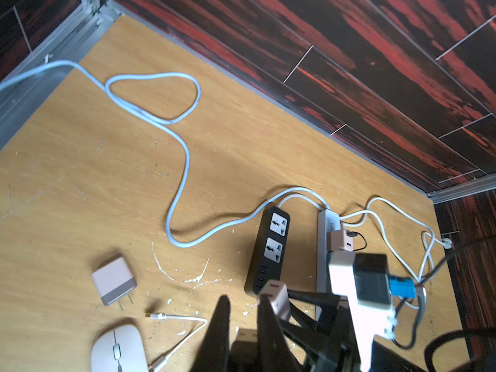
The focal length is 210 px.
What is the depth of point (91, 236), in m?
0.31
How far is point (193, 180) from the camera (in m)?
0.41
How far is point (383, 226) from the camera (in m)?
0.58
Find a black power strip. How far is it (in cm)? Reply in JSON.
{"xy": [268, 251], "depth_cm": 38.7}
